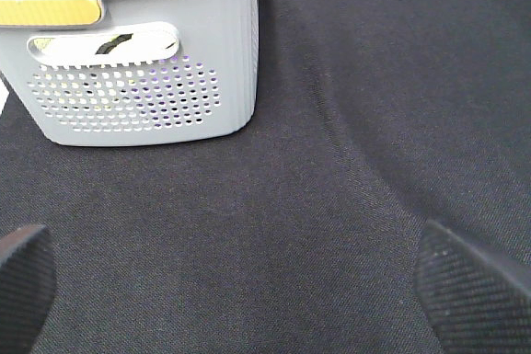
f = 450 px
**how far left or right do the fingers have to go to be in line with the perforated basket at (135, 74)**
left 7.4 centimetres

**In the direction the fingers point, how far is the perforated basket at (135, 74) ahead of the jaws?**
24.8 centimetres

